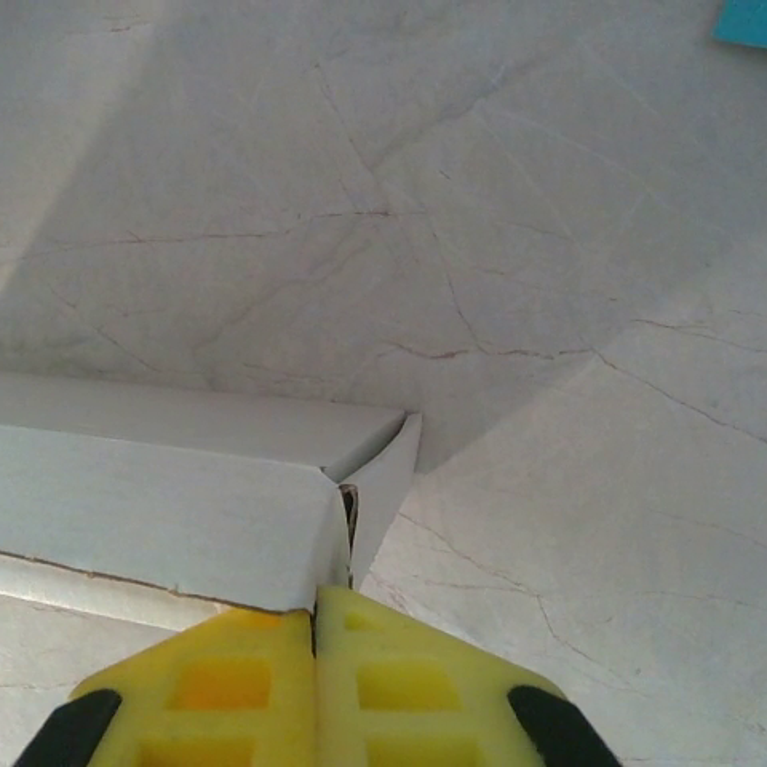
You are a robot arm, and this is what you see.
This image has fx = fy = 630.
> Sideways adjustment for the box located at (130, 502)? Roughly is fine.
3 cm to the left.
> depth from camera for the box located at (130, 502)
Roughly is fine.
~11 cm.
